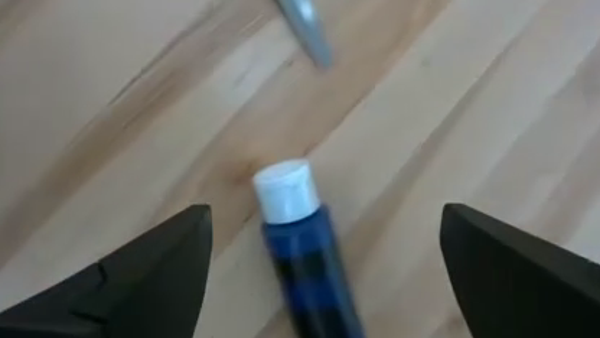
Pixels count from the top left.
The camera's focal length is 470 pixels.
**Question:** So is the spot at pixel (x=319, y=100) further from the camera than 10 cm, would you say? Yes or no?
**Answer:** yes

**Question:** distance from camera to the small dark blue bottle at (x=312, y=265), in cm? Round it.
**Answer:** around 21 cm

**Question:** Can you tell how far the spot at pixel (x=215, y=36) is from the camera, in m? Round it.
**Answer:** around 0.21 m

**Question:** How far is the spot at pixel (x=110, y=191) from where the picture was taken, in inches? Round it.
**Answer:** around 8 in

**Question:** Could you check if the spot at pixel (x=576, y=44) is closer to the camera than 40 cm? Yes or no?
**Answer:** yes

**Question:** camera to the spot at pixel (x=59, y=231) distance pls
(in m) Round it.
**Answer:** around 0.20 m

